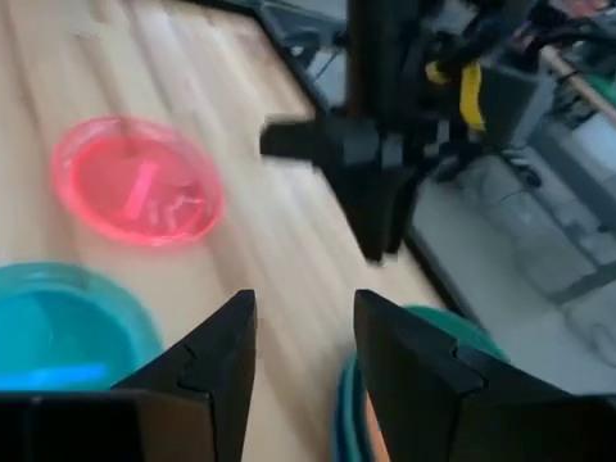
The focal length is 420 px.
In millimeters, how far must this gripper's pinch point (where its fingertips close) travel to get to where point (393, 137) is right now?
156

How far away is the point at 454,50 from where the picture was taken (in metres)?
0.222

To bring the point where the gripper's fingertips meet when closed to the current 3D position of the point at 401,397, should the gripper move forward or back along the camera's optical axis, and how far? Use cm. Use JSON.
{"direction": "back", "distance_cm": 2.9}

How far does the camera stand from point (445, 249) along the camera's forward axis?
2229mm

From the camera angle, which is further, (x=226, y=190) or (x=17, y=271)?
(x=226, y=190)

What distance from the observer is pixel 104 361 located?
0.902 feet

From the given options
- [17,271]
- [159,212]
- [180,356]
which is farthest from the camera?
[159,212]

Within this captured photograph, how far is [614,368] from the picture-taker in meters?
2.394

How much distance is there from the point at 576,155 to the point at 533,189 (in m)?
0.308

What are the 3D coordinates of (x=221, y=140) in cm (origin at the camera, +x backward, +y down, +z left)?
(-48.8, -10.7, 10.4)

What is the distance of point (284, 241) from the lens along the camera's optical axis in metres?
0.441

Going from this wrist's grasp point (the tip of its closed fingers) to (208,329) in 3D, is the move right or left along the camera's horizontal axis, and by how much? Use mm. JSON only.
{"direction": "left", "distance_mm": 20}

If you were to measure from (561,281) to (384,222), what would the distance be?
283.5 centimetres

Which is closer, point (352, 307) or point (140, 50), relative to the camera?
point (352, 307)

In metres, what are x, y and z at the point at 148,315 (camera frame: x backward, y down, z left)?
(-0.308, 0.064, 0.123)

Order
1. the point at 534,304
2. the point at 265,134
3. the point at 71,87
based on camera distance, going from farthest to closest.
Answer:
the point at 534,304 > the point at 71,87 > the point at 265,134

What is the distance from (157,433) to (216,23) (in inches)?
28.75

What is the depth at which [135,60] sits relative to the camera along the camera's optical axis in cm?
49.3

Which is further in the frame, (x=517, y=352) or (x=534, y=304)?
(x=534, y=304)

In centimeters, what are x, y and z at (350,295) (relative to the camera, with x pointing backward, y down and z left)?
(-44.3, 6.8, -4.4)

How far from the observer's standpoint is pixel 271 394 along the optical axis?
12.94 inches

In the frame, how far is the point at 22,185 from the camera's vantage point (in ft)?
1.048

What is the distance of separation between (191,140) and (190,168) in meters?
0.048

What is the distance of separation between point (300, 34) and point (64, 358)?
0.615m

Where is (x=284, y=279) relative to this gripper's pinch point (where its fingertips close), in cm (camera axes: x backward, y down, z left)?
(-29.9, 2.8, 2.5)

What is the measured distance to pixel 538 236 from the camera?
110.36 inches

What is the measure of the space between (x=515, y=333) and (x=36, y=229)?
222.8 centimetres
